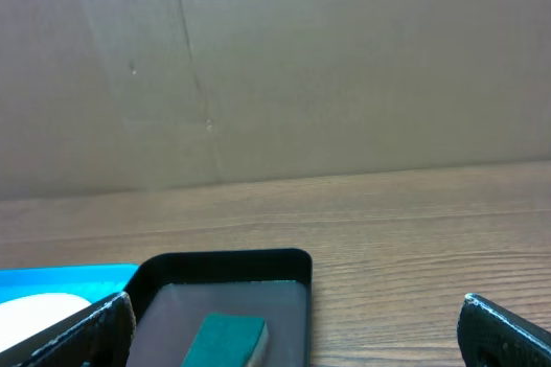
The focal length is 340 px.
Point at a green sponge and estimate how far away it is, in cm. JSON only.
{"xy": [226, 351], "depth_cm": 26.7}
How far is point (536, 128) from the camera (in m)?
0.58
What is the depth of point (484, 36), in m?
0.52
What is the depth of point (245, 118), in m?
0.59
